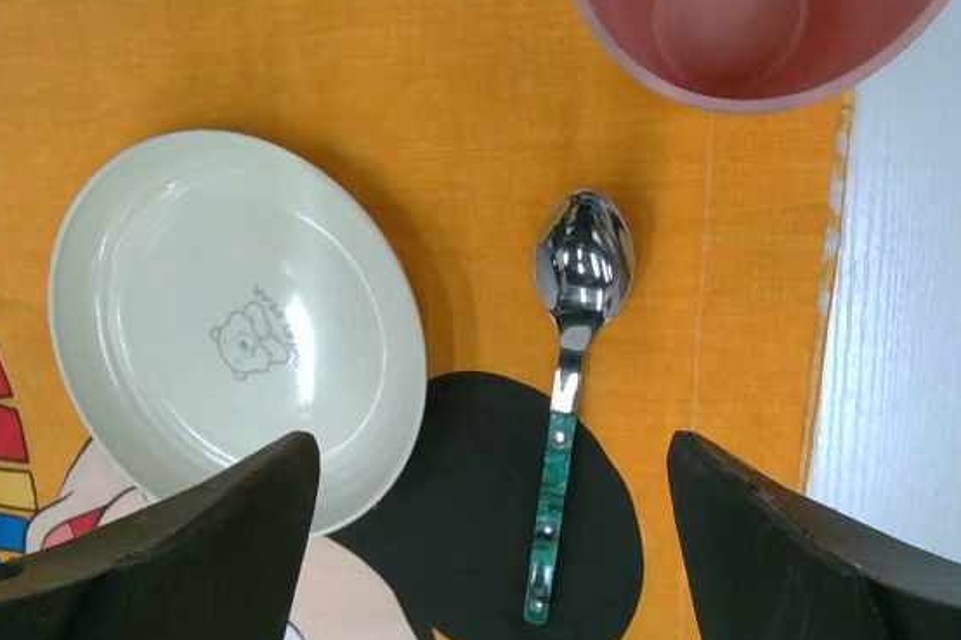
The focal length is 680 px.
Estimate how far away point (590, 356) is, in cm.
30.1
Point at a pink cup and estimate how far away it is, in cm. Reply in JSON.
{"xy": [760, 6], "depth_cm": 25.2}
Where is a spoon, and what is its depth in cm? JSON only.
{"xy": [564, 398], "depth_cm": 30.1}
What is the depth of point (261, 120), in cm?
30.8
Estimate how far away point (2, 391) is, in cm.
38.9
